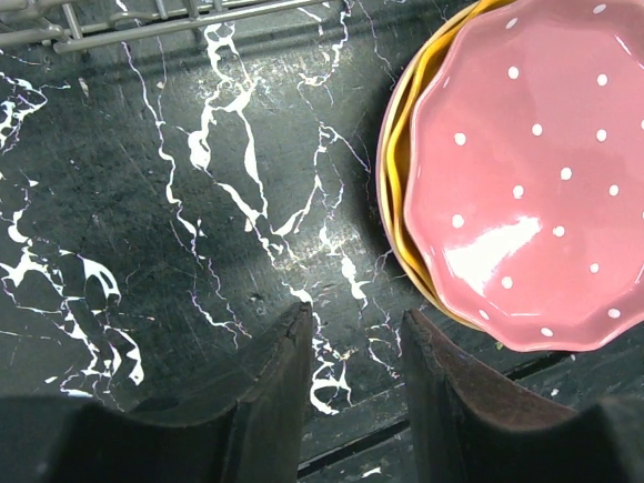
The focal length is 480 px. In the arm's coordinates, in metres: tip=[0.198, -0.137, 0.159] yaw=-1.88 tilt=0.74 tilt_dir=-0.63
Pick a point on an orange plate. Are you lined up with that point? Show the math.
Orange plate: at (405, 131)
Where the gripper would land if lowered vertically: (289, 245)
Offset right in the picture ≈ 0.050 m
Offset up in the picture ≈ 0.062 m
Picture right, in the arm's axes = (cos(yaw), sin(yaw)) = (cos(-1.88), sin(-1.88)) = (-0.304, -0.953)
Picture up, in the arm's axes = (-sin(yaw), cos(yaw)) = (0.953, -0.304)
Move = offset right × picture right + offset up × picture up = 0.050 × (-0.304, -0.953) + 0.062 × (0.953, -0.304) = (0.044, -0.066) m
Goal = tip + move = (0.198, -0.137) + (0.044, -0.066) = (0.242, -0.203) m
Length of the move = √(0.044² + (-0.066)²) = 0.079 m
Lined up (within 0.02 m)? 0.079 ≥ 0.02, so no
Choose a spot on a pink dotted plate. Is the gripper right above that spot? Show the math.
Pink dotted plate: at (566, 164)
Where the gripper would land if lowered vertically: (289, 245)
Offset right in the picture ≈ 0.150 m
Offset up in the picture ≈ 0.047 m
Picture right, in the arm's axes = (cos(yaw), sin(yaw)) = (cos(-1.88), sin(-1.88)) = (-0.304, -0.953)
Picture up, in the arm's axes = (-sin(yaw), cos(yaw)) = (0.953, -0.304)
Move = offset right × picture right + offset up × picture up = 0.150 × (-0.304, -0.953) + 0.047 × (0.953, -0.304) = (-0.001, -0.157) m
Goal = tip + move = (0.198, -0.137) + (-0.001, -0.157) = (0.197, -0.294) m
Length of the move = √((-0.001)² + (-0.157)²) = 0.157 m
Lined up (within 0.02 m)? 0.157 ≥ 0.02, so no
